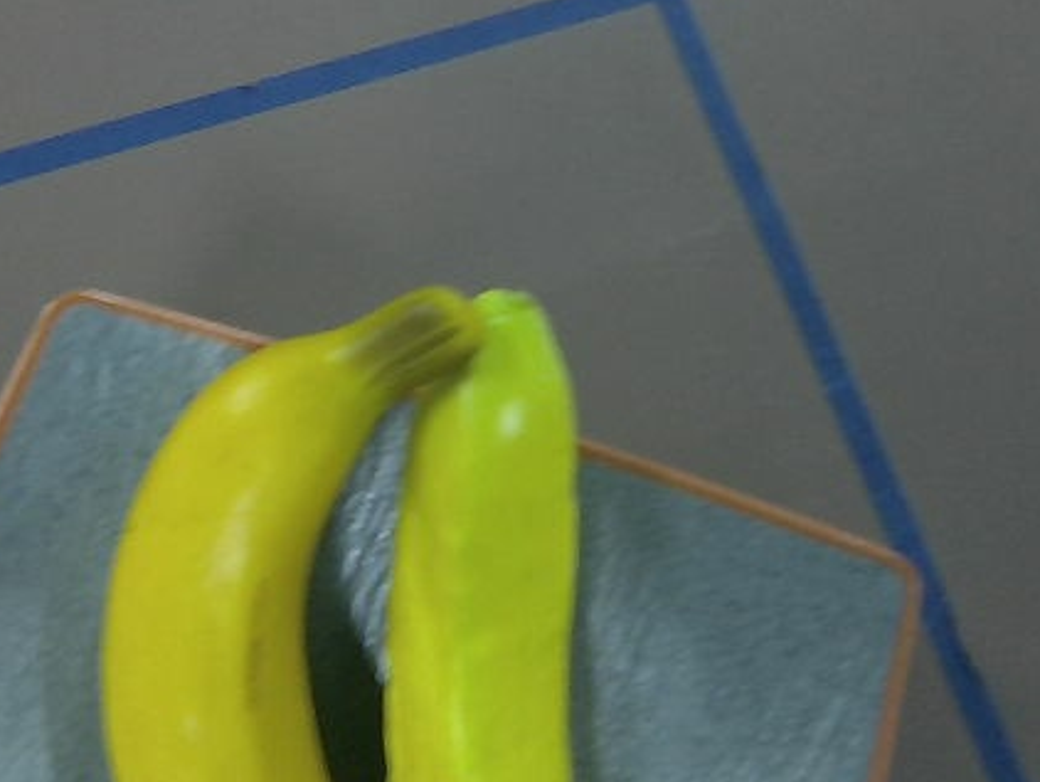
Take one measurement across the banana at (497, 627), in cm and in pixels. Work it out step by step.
Real size: about 3.9 cm
Edges: (389, 632), (571, 625)
Size in the image = sqrt((571 - 389)^2 + (632 - 625)^2) = 182 px
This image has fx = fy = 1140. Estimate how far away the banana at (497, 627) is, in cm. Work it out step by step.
Distance = focal length * real size / size in the image = 1140 * 3.9 / 182 = 24.4 cm
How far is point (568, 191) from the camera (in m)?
0.35
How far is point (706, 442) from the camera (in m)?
0.33
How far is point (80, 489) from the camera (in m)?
0.26
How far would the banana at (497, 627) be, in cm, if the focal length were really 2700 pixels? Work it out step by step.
Distance = focal length * real size / size in the image = 2700 * 3.9 / 182 = 57.9 cm
